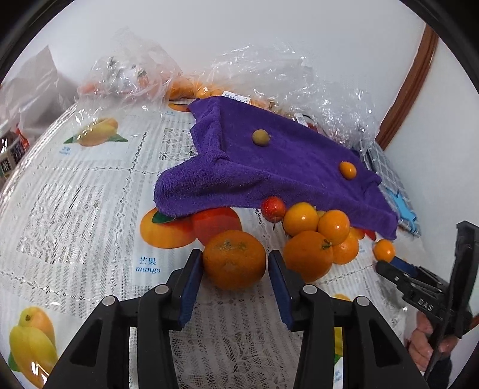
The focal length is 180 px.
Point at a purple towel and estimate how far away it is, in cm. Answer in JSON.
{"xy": [284, 170], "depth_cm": 23.5}
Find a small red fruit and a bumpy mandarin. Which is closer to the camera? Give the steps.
Small red fruit: at (273, 209), depth ~ 16.2 cm
Bumpy mandarin: at (234, 259), depth ~ 10.1 cm
Comparison: 10.1 < 16.2
Closer to the camera: bumpy mandarin
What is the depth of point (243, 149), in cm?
23.6
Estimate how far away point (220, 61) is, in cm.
30.1
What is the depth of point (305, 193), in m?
0.169
